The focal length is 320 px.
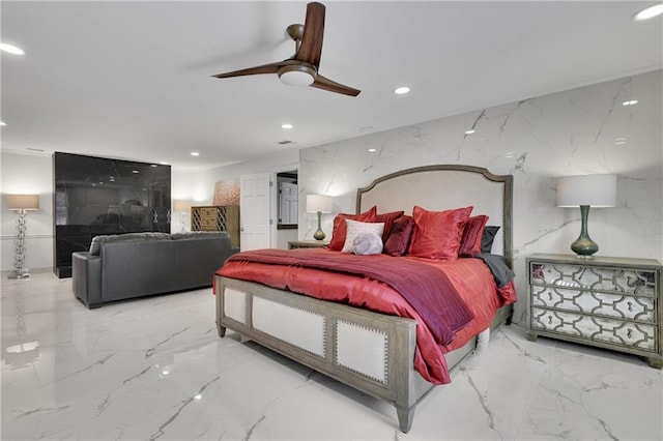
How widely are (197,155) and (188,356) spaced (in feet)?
15.5

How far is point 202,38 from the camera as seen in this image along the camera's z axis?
2199 mm

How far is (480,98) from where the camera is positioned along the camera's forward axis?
329 centimetres

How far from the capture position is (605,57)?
8.10 ft

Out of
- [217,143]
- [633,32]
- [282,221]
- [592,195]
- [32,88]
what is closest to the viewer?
[633,32]

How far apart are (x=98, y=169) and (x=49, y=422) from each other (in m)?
5.99

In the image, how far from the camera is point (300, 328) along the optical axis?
2.15m

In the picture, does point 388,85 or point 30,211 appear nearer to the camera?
point 388,85

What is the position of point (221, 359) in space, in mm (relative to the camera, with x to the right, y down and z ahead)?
(-853, 1077, 2449)

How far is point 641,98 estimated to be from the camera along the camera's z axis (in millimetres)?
2699

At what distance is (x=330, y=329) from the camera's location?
77.0 inches

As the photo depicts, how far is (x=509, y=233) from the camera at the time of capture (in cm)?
330

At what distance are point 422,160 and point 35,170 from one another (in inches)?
288

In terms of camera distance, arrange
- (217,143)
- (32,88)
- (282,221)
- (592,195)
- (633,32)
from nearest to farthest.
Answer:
(633,32) → (592,195) → (32,88) → (217,143) → (282,221)

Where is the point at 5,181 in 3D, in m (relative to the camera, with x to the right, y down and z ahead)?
(-6.09, -0.73, 5.92)

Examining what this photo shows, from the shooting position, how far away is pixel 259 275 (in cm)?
253

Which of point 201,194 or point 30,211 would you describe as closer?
point 30,211

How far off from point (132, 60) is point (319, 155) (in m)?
3.10

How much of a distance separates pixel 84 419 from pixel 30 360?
3.88 feet

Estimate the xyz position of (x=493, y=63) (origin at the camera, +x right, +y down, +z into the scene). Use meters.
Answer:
(1.31, -1.27, 2.56)

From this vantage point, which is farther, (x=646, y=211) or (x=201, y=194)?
(x=201, y=194)

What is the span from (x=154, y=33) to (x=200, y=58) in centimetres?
38

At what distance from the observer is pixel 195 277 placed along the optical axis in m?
4.66
